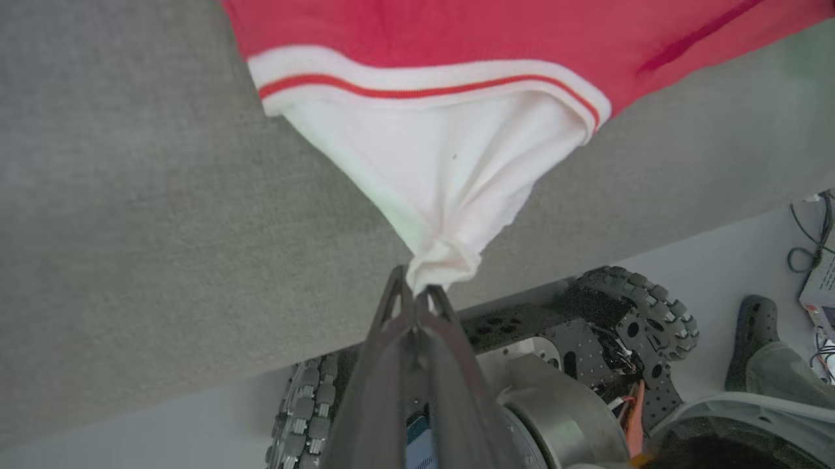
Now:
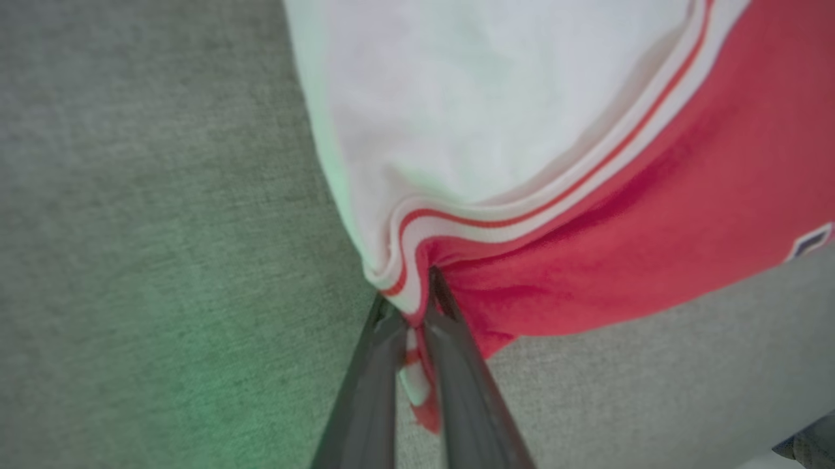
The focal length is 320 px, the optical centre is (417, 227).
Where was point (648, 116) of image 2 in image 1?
out of view
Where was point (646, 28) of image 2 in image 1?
out of view
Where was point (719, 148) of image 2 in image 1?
out of view
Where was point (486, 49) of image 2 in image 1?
out of view
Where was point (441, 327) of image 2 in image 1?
on the gripper
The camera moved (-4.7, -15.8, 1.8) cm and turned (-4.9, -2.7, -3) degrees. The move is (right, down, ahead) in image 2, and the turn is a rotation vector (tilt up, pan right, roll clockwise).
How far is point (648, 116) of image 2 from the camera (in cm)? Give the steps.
Match in image 1: out of view, so can't triangulate
Depth ~ 8.2 cm
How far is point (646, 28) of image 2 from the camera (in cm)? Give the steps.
Match in image 1: out of view, so can't triangulate
Depth ~ 7.6 cm
